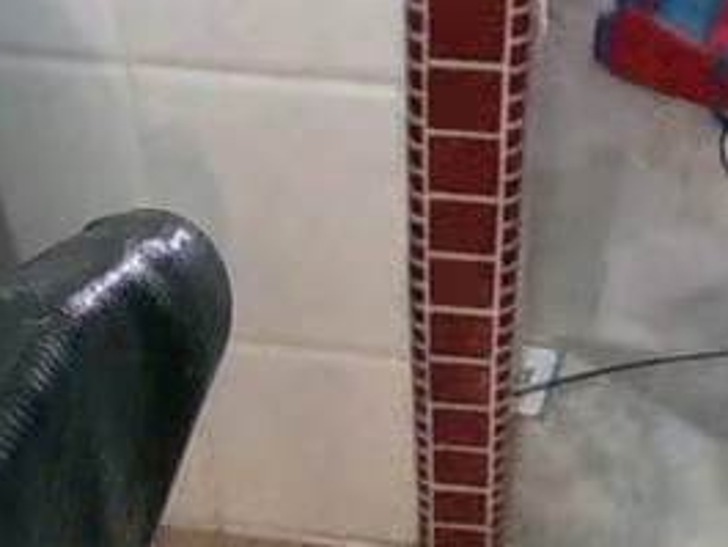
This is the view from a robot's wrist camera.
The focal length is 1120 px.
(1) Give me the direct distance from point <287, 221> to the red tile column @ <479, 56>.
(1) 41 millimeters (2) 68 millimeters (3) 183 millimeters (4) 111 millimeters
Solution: (3)
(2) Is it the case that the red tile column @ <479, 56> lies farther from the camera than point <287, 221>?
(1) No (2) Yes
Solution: (1)
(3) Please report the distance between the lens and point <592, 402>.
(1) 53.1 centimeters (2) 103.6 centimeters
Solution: (2)
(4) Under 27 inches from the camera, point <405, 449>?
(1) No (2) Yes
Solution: (1)
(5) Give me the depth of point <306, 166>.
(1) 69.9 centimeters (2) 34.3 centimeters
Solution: (1)
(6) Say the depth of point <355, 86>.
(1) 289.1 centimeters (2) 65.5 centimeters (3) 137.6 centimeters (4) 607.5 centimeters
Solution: (2)
